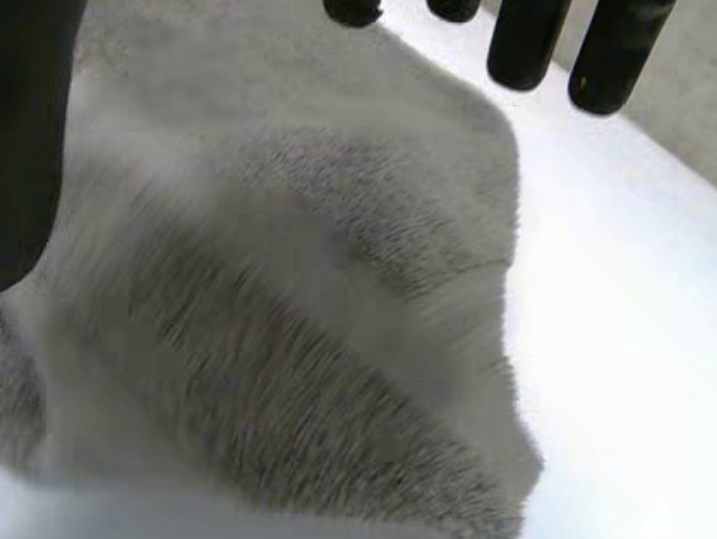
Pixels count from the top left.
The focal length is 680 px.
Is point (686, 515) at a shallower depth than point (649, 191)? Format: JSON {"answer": true}
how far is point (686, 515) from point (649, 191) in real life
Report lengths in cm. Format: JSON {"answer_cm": 29.3}
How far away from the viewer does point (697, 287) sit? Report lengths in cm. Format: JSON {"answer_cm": 45.1}
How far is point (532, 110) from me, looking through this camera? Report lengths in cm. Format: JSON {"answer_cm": 53.4}
